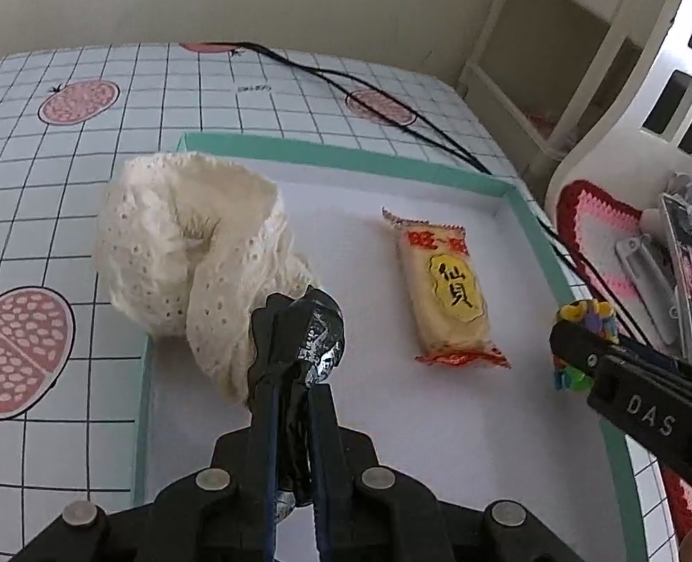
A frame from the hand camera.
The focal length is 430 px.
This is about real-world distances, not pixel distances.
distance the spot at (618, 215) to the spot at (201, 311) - 16.4 inches
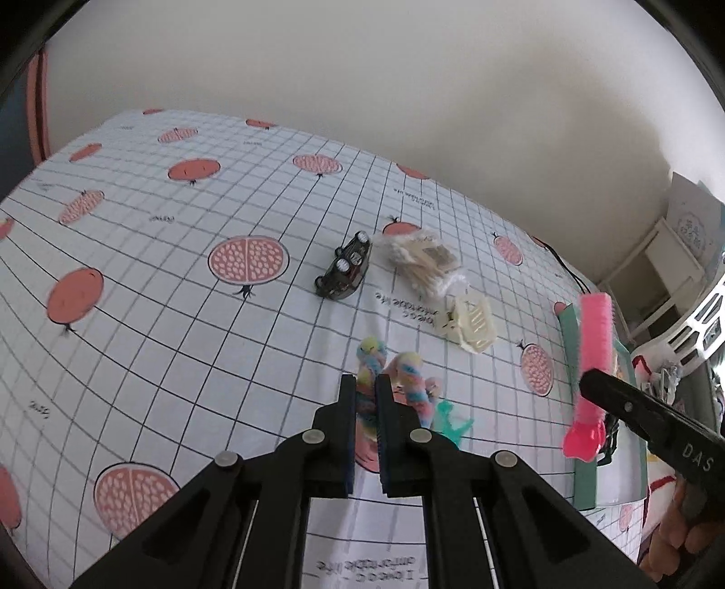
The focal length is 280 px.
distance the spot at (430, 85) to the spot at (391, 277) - 16.1 inches
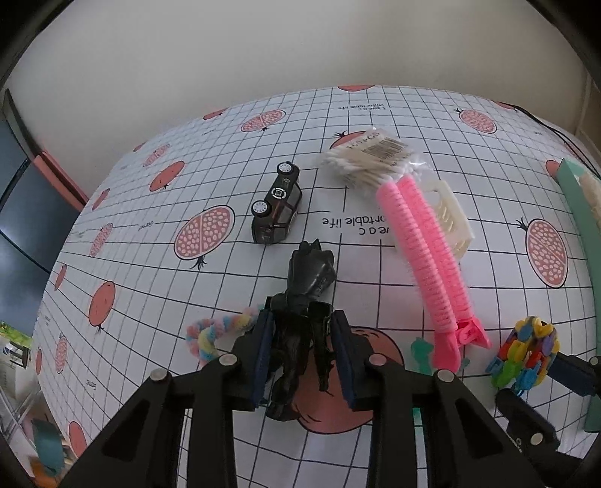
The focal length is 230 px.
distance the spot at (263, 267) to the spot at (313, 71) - 17.4 inches
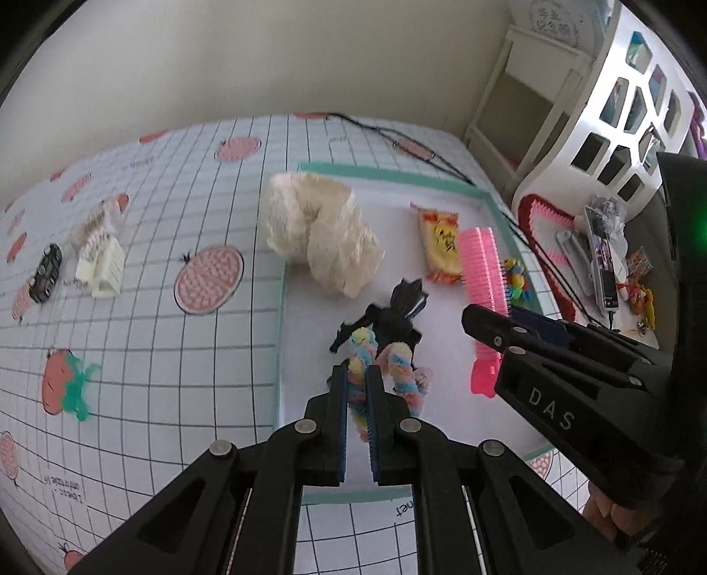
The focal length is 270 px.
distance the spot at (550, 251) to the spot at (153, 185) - 22.2 inches
